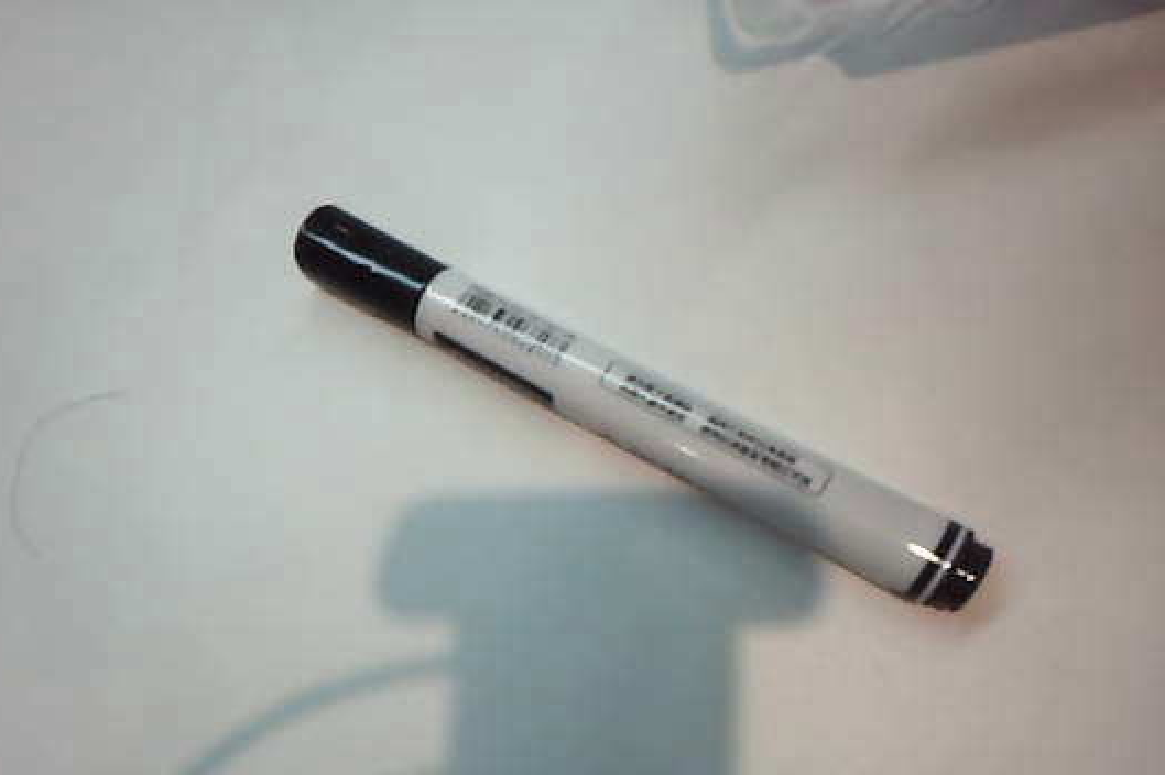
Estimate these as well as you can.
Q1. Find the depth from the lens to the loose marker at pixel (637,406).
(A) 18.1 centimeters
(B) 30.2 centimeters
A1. A

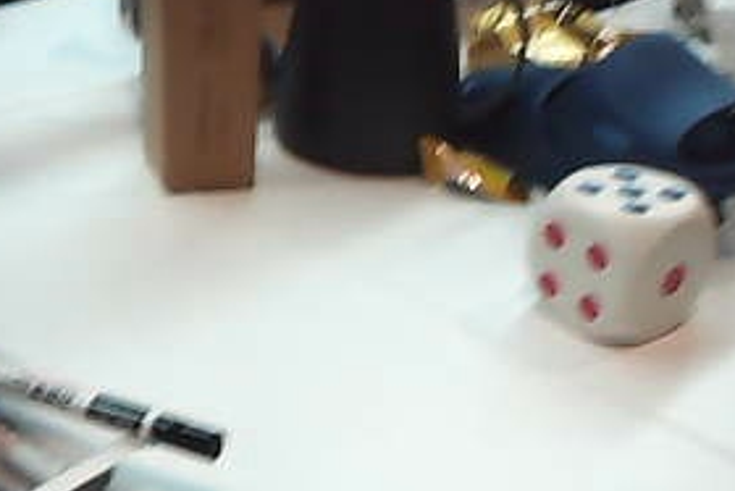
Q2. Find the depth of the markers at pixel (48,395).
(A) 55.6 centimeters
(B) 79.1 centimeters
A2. A

